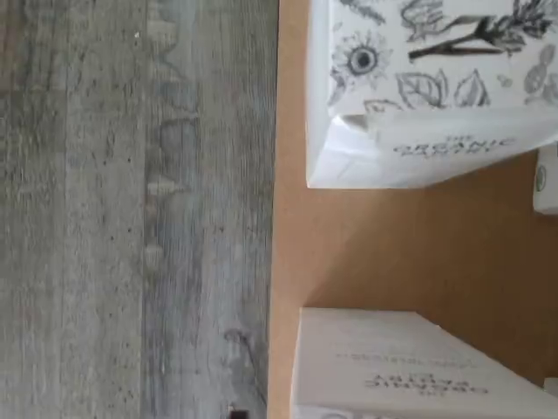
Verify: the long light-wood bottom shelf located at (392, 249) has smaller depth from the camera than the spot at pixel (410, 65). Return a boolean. False
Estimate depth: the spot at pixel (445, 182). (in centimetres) About 29.8 centimetres.
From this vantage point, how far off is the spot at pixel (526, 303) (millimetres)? About 293 millimetres.
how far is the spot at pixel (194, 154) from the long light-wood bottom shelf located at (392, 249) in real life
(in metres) About 0.159 metres.
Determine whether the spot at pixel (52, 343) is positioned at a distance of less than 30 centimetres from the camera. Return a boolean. False
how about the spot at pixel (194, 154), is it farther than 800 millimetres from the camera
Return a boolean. False
